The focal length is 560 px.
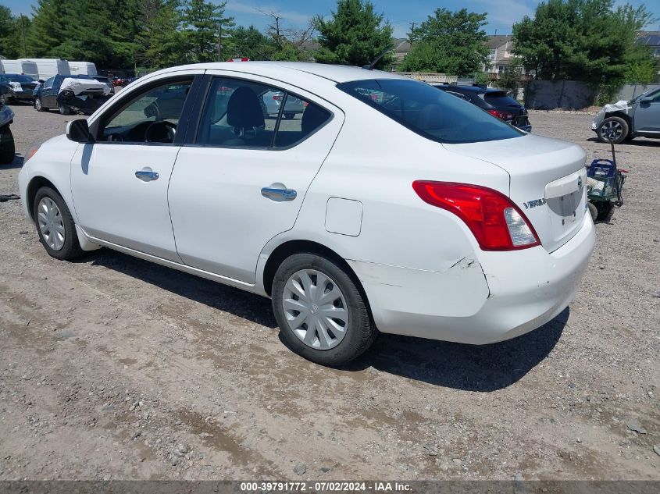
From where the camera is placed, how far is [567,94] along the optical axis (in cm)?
3959

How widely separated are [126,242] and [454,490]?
306 cm

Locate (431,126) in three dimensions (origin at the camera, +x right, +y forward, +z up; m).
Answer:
(0.59, 3.29, 0.71)

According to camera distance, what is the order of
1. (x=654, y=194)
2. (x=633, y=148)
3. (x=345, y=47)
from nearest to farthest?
(x=654, y=194) → (x=633, y=148) → (x=345, y=47)

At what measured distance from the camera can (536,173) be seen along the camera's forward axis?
290 centimetres

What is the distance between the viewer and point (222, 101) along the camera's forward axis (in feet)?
12.7

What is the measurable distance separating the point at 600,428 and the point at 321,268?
1.70 metres

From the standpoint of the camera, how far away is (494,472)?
2604mm

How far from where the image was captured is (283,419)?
9.81ft

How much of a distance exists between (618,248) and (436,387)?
12.1ft

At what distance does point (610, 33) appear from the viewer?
126 feet

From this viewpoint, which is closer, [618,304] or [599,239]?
[618,304]

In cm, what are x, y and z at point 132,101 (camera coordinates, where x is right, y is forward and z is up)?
(-154, 440, 114)

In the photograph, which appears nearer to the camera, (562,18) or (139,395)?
(139,395)

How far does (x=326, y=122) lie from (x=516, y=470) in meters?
2.09

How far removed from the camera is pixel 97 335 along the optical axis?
3869 mm

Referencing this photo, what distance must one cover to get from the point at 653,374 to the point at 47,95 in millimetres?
26583

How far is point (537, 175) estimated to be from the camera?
2910 millimetres

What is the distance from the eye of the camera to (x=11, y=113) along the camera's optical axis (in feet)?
34.3

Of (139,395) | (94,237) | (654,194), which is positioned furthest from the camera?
(654,194)

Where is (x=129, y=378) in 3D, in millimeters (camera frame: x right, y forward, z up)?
(-1189, 3344, -778)

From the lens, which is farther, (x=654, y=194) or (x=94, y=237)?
(x=654, y=194)

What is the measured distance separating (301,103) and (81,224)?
244cm
